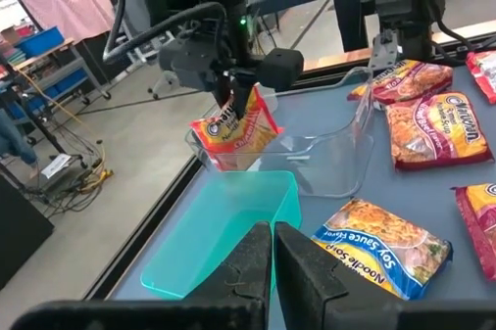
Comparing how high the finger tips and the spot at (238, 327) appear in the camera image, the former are higher.
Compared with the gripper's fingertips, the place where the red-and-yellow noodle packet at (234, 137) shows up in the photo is higher.
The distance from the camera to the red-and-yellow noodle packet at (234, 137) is 41.6cm.
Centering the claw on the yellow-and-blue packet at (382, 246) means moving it 12.2cm to the right and 10.7cm down.
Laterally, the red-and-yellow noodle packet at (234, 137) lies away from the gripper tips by 2.2cm to the left.
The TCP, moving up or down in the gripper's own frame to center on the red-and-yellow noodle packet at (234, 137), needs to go 3.5cm down.
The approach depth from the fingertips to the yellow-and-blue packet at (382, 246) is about 16.4cm.
